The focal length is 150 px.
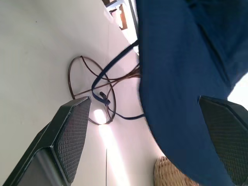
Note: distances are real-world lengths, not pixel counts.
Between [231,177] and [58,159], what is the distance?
0.081 m

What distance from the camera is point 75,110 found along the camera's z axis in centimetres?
7.6

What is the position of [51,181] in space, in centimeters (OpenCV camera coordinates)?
(-2.9, 3.6, 6.1)

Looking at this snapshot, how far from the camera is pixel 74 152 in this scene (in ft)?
0.241

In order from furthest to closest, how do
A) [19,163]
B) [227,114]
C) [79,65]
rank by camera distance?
[79,65] > [227,114] > [19,163]

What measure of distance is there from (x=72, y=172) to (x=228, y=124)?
0.078m

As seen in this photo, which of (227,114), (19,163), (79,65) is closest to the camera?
(19,163)

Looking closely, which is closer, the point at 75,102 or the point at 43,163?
the point at 43,163

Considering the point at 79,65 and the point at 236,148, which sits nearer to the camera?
the point at 236,148

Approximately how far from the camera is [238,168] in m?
0.070

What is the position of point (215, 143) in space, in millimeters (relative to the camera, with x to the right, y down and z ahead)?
(52, 29, 87)

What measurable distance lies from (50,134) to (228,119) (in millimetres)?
81

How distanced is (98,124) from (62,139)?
28.6cm

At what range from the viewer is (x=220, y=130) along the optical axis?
8.0cm

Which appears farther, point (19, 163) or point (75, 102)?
point (75, 102)

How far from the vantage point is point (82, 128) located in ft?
0.279

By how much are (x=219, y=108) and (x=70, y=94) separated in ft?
0.864

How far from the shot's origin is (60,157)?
0.061m

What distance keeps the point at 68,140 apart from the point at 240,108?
8.2 centimetres

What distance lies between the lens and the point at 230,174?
2.97 inches

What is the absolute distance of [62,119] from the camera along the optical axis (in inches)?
2.66

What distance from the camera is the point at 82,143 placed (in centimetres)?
8.6

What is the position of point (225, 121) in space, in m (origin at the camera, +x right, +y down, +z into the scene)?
(0.051, 0.014, 0.077)
